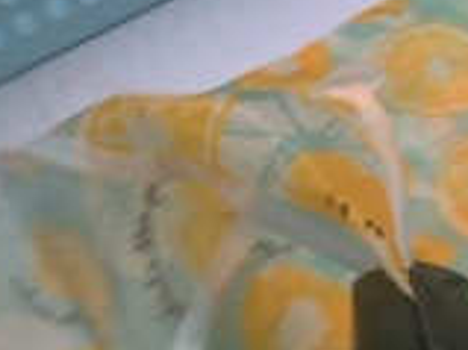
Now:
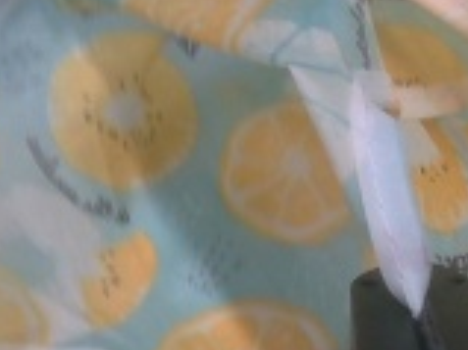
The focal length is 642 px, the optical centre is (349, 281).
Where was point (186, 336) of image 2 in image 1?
out of view
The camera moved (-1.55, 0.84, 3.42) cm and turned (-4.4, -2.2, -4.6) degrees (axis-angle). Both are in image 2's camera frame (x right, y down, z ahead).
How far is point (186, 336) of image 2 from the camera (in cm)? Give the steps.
Same point in image 1: out of view, so can't triangulate
Depth ≈ 17.0 cm
